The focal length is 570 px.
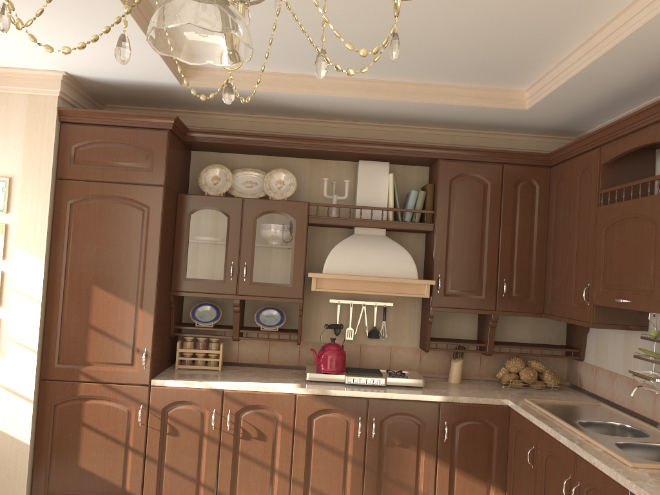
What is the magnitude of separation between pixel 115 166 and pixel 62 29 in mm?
837

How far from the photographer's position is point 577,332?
12.1ft

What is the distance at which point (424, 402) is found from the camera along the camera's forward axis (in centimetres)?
321

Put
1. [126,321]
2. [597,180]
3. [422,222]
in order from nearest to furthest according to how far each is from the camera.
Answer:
1. [597,180]
2. [126,321]
3. [422,222]

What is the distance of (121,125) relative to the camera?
3.20m

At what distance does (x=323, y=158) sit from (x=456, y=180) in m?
0.89

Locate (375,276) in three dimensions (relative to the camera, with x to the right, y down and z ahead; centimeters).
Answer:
(28, 18, 346)

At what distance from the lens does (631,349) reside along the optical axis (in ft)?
10.2

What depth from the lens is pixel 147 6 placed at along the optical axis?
8.07 ft

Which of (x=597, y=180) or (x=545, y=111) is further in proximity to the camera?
(x=545, y=111)

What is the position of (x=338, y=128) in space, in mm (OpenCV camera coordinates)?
(58, -798, 3837)

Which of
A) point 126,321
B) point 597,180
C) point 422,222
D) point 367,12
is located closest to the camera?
point 367,12

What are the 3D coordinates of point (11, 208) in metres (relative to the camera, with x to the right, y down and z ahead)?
(-1.75, -0.21, 3.14)

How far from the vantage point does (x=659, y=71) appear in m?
2.60

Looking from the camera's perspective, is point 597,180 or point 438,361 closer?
point 597,180

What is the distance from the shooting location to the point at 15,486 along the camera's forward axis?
10.1 ft

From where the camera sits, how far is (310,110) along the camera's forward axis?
3.61 m

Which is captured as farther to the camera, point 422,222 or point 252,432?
point 422,222

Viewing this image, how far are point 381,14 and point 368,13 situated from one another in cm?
5

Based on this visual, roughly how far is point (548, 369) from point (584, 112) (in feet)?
5.20

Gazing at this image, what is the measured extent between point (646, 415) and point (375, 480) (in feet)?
4.78

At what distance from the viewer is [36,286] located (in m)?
3.13

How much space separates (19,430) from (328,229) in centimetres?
214
